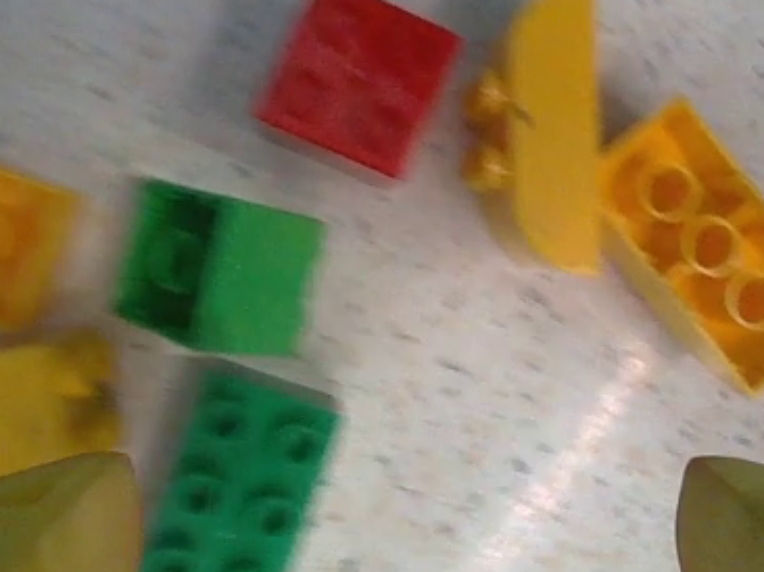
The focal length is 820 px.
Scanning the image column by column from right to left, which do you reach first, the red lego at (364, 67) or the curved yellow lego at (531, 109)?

The curved yellow lego

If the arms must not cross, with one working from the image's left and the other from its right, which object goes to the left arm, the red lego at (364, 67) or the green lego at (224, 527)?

The green lego

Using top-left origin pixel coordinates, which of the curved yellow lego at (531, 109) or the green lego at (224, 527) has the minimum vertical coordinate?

The curved yellow lego

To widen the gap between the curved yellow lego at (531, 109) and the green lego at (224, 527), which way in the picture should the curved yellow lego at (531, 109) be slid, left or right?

Right

